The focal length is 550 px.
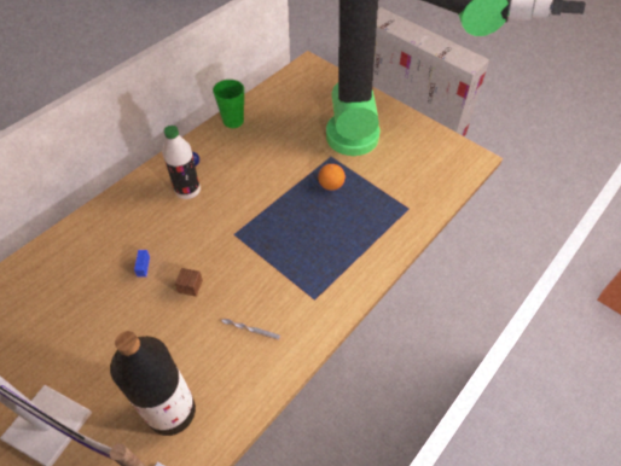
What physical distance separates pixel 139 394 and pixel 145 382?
0.028 meters

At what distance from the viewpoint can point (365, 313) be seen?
1.154m

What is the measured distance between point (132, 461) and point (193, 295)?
453 millimetres

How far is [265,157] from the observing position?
140.9 centimetres

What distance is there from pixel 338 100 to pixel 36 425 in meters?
0.924

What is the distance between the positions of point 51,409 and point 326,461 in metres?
1.067

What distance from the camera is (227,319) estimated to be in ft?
3.723

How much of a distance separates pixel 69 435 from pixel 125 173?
30.90 inches

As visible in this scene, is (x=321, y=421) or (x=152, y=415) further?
(x=321, y=421)

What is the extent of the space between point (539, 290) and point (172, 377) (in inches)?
22.85

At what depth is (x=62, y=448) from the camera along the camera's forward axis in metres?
0.989

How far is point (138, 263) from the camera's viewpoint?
118.8 centimetres

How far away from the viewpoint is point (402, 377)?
6.582ft

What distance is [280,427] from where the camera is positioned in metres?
1.906

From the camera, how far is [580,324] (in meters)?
2.125

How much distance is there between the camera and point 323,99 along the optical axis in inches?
60.62

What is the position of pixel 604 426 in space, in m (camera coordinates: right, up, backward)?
(1.041, -0.687, -1.894)

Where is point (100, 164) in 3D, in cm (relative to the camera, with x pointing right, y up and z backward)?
(-52.9, 17.3, -141.1)

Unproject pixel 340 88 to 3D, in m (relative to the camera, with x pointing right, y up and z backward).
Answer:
(0.071, 0.344, -1.299)
